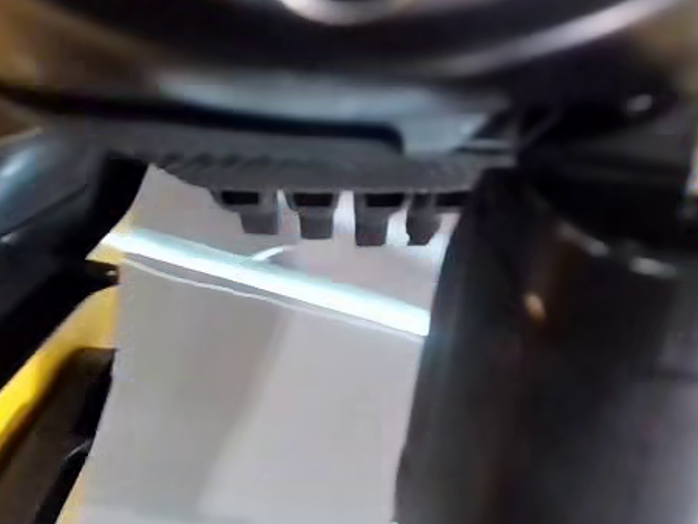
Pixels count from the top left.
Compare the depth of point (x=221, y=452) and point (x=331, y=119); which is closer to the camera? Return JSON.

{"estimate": "point (x=331, y=119)"}

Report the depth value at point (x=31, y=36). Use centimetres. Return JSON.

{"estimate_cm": 4.6}

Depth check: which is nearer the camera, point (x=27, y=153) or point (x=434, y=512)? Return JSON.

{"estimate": "point (x=434, y=512)"}

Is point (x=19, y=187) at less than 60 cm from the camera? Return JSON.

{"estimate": true}

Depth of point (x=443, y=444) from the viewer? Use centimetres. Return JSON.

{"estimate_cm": 6.0}

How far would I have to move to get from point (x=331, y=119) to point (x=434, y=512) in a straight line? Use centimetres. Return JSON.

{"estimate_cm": 5.3}

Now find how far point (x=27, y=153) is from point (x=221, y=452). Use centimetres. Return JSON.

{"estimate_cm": 70.6}

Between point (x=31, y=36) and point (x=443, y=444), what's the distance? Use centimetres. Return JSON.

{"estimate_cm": 6.5}

